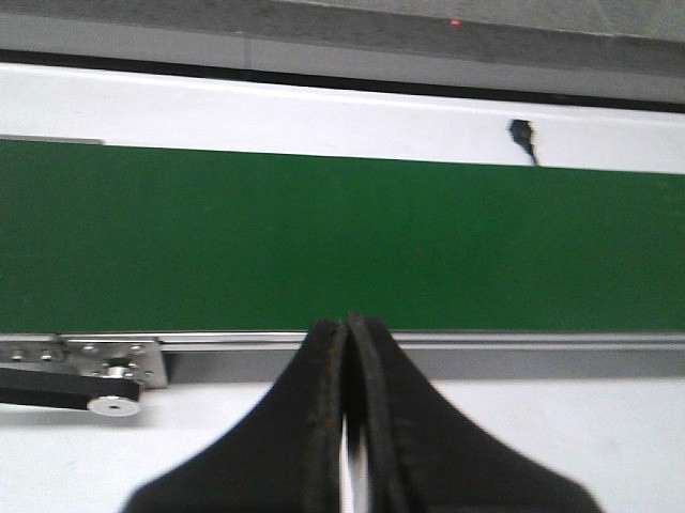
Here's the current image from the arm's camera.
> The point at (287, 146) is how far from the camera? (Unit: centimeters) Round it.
I'd estimate 50 cm.
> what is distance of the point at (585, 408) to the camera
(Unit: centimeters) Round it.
About 38 cm.
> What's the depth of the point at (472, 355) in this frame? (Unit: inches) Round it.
16 in.
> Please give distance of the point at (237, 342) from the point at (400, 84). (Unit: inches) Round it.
The distance is about 15 in.
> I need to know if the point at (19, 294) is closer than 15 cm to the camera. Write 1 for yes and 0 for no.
0
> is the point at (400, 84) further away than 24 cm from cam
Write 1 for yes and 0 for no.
1
